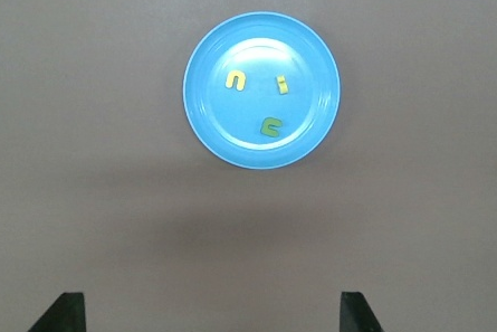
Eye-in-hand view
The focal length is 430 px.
Q: How far in the gripper's pointing direction does the blue plate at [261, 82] lie beyond the fingertips?
A: 0.408 m
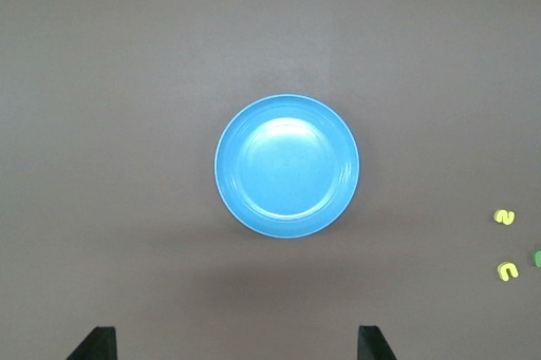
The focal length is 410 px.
Q: How far in the gripper's pointing direction does the blue plate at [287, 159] lie beyond the fingertips?
A: 0.420 m
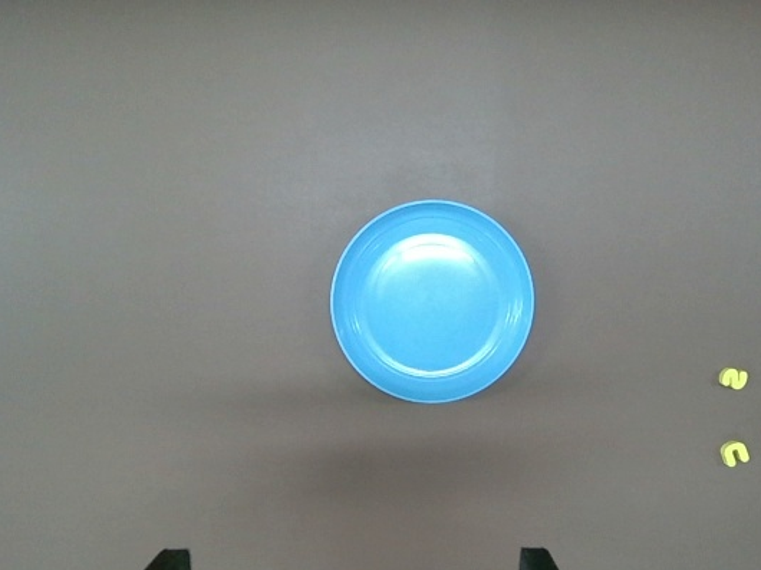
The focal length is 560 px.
Q: How far in the gripper's pointing direction does the blue plate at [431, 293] lie beyond the fingertips?
A: 0.403 m
